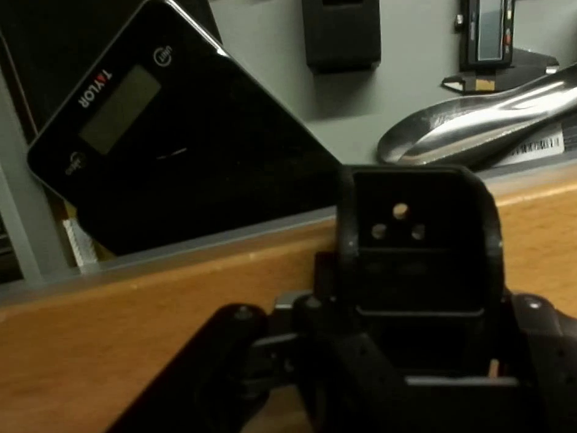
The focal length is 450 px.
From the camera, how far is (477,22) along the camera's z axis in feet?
0.92

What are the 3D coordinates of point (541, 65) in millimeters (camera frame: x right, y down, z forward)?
(169, -101, 291)

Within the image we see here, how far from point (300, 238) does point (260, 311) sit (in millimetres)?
69

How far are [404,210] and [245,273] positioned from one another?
72 millimetres

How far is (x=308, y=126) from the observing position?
32.0 cm

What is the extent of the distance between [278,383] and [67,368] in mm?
131

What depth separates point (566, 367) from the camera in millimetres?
88

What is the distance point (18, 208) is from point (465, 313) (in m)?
0.29

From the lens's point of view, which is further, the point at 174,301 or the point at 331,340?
the point at 174,301

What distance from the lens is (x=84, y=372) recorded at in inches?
8.09

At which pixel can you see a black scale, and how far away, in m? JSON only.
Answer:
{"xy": [179, 148], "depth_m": 0.294}

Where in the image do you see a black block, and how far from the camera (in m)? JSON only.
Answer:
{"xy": [343, 35], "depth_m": 0.267}

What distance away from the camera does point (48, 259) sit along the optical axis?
1.044 ft

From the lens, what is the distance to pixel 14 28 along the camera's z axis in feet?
1.00

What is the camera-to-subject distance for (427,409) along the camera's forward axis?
0.08 m

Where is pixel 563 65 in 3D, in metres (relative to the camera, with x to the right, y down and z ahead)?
(0.184, -0.101, 0.291)

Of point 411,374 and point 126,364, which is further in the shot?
point 126,364

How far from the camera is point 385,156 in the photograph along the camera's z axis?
0.999 ft
